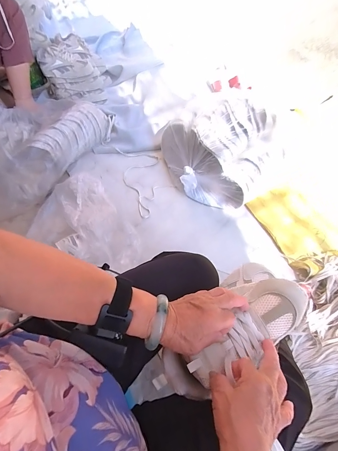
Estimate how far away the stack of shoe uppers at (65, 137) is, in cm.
99.8
